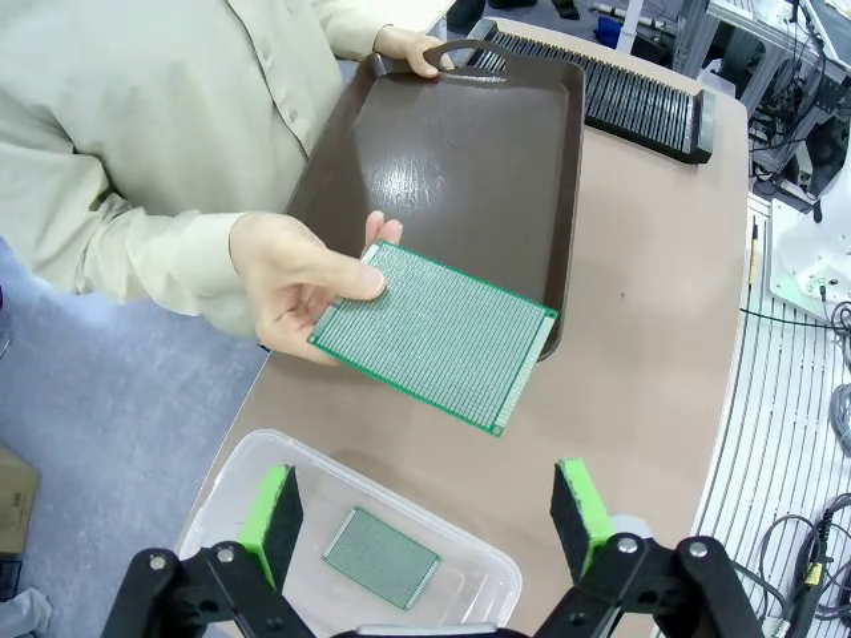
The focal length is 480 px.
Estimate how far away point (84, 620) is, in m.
1.184
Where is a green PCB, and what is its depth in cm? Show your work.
Pixel: (432, 334)
Edges: (373, 301), (528, 375)
Size in pixels = sqrt((528 - 373)**2 + (375 - 301)**2) = 172 px
True size ~ 10.7 cm
Distance = focal length * true size / size in pixels = 480 * 10.7 / 172 = 29.9 cm
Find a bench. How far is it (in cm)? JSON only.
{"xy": [638, 294], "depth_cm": 62.1}
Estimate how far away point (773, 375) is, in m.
0.699
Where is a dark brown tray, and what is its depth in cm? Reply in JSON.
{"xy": [452, 148], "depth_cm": 52.7}
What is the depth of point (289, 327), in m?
0.324
